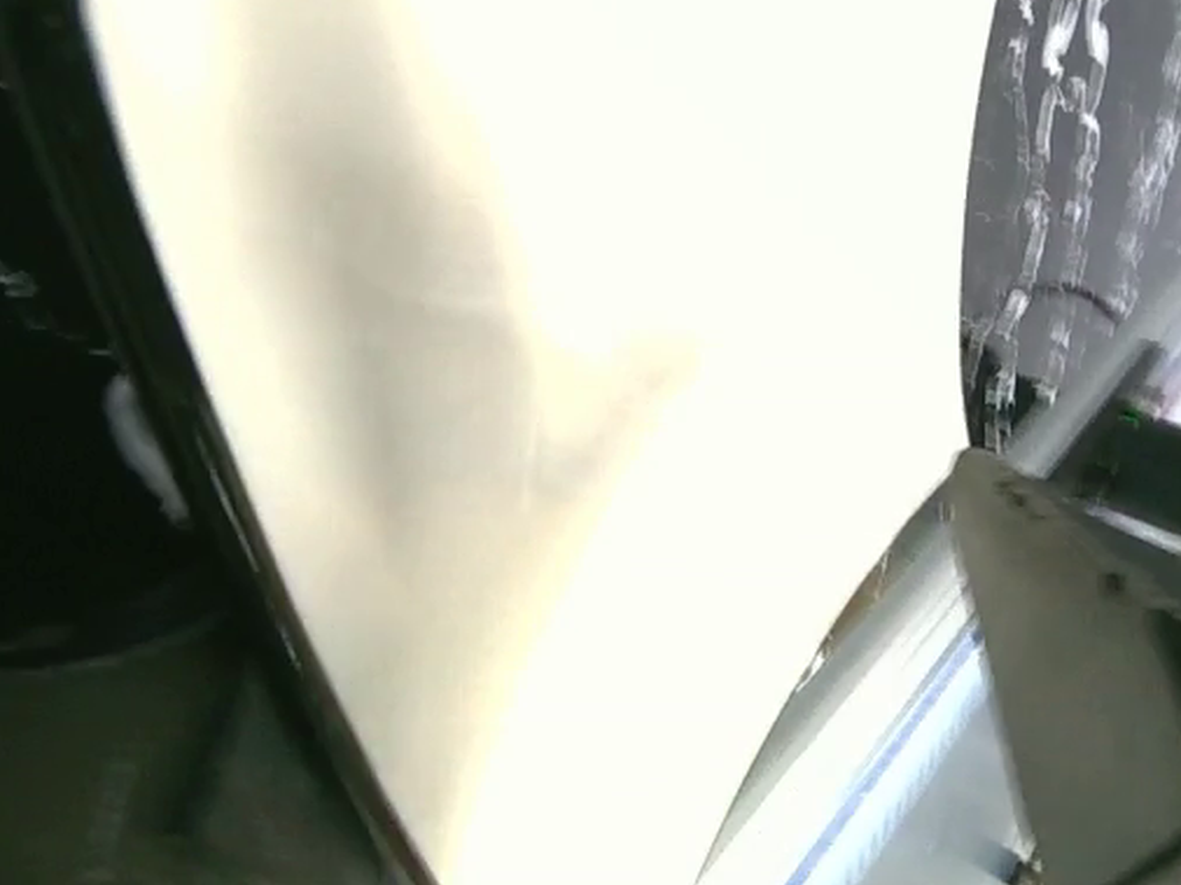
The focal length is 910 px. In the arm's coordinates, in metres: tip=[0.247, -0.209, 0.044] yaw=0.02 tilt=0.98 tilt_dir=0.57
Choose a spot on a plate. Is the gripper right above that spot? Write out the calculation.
Plate: pixel (561, 255)
Where the gripper would land: (562, 409)
Error right in the image ≈ 0.000 m
Error up in the image ≈ 0.031 m
Image right, in the arm's axes = (cos(yaw), sin(yaw)) = (cos(0.02), sin(0.02)) = (1.000, 0.020)
Image up, in the arm's axes = (-sin(yaw), cos(yaw)) = (-0.020, 1.000)
Move = error right × image right + error up × image up = 0.000 × (1.000, 0.020) + 0.031 × (-0.020, 1.000) = (-0.001, 0.031) m
New position = tip + move = (0.247, -0.209) + (-0.001, 0.031) = (0.246, -0.178) m
Length of the move = √((-0.001)² + 0.031²) = 0.031 m
Lined up (within 0.02 m)? 0.031 ≥ 0.02, so no
